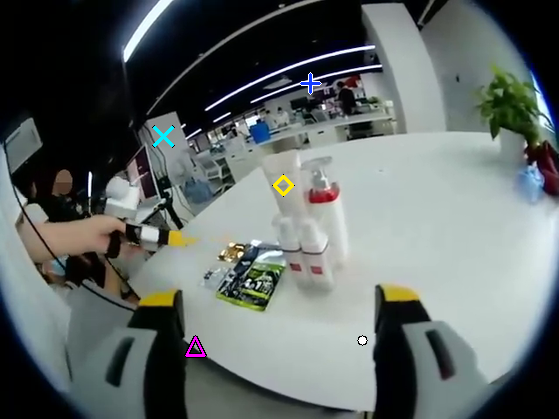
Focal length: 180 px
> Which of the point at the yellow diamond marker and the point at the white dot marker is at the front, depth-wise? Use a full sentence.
In the depth comparison of the point at the yellow diamond marker and the point at the white dot marker, the closer one is the point at the white dot marker.
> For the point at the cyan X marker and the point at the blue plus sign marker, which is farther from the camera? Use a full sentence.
From the camera's viewpoint, the farther of the point at the cyan X marker and the point at the blue plus sign marker is the point at the blue plus sign marker.
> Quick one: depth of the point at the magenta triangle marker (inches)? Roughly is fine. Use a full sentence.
In camera coordinates, the point at the magenta triangle marker has a depth of 8 inches.
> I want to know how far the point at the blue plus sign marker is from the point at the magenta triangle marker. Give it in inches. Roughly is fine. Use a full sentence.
Taking depth into account, the point at the blue plus sign marker and the point at the magenta triangle marker are 228 inches apart.
